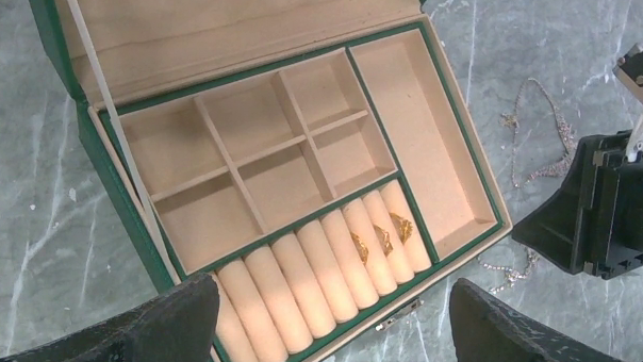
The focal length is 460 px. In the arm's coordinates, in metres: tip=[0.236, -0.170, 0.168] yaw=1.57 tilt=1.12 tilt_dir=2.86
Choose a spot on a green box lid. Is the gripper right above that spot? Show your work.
Green box lid: pixel (55, 50)
Spot straight below the gripper: (238, 289)
Gap right in the picture ≈ -0.090 m
Gap up in the picture ≈ 0.094 m
Picture right, in the arm's axes = (cos(yaw), sin(yaw)) = (cos(1.57), sin(1.57)) = (0.001, 1.000)
Picture up, in the arm's axes = (-sin(yaw), cos(yaw)) = (-1.000, 0.001)
Move = gap right × picture right + gap up × picture up = -0.090 × (0.001, 1.000) + 0.094 × (-1.000, 0.001) = (-0.094, -0.090) m
Goal = tip + move = (0.236, -0.170) + (-0.094, -0.090) = (0.142, -0.260) m
Distance to move = √((-0.094)² + (-0.090)²) = 0.130 m
Lined up (within 0.02 m)? 0.130 ≥ 0.02, so no
